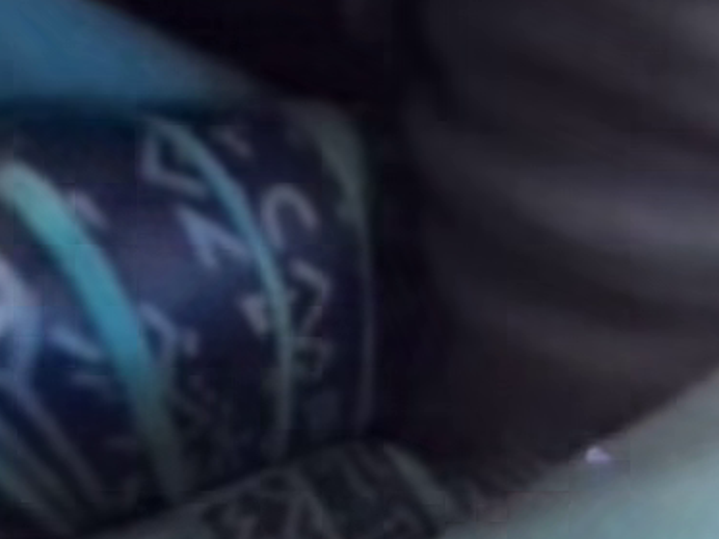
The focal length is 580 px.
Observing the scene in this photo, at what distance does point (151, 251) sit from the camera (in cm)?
6.8

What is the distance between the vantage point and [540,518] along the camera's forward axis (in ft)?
0.161

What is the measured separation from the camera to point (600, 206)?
0.060m

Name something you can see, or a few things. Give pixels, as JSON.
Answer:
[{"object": "patterned dark fabric", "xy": [97, 357]}]

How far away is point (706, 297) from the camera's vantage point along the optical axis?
6.1 cm

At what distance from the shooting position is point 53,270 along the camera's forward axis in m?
0.065

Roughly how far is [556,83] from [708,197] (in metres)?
0.019

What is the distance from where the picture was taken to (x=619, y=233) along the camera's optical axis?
0.196 ft

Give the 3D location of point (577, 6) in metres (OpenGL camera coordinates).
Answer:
(0.019, 0.023, -0.055)

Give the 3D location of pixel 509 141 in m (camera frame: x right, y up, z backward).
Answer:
(0.016, 0.013, -0.062)

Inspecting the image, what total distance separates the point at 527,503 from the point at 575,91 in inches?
1.53

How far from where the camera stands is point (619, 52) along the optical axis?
0.054 meters

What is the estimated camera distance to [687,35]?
0.052 meters
